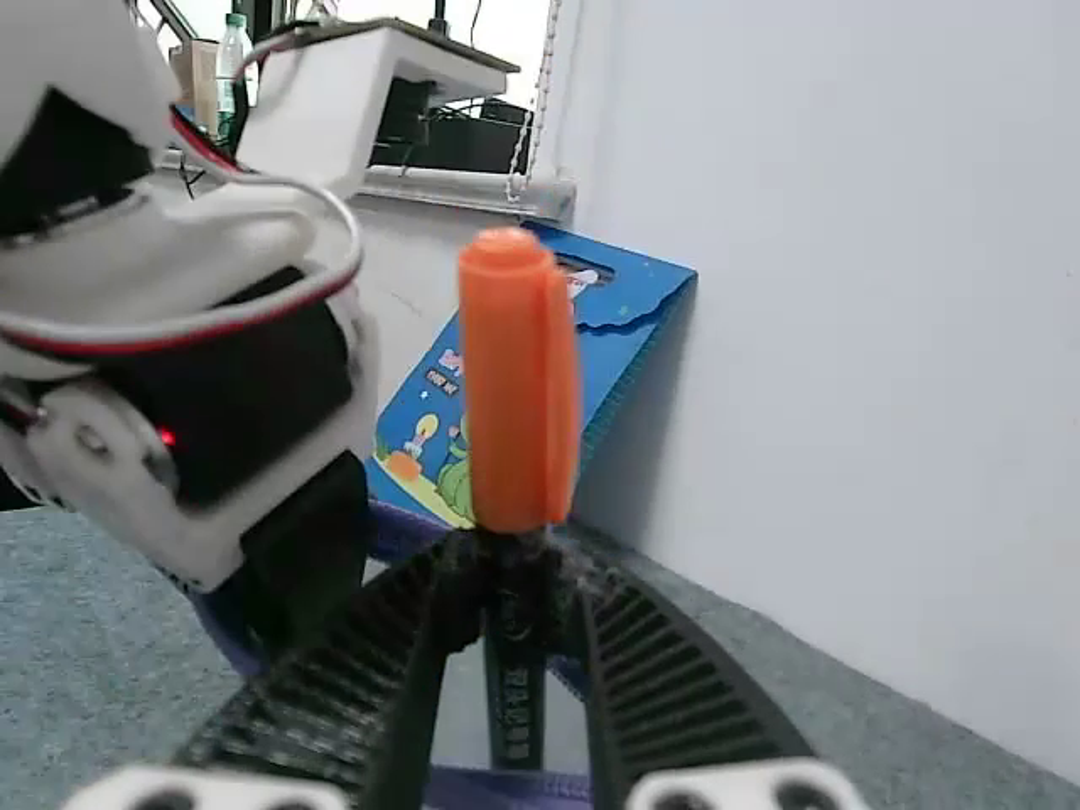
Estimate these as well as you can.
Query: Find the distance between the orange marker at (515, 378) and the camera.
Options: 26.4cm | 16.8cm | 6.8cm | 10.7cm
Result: 10.7cm
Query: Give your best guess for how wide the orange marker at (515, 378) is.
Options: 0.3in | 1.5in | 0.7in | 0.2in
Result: 0.7in
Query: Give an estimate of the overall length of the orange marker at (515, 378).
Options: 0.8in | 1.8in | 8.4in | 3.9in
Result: 1.8in
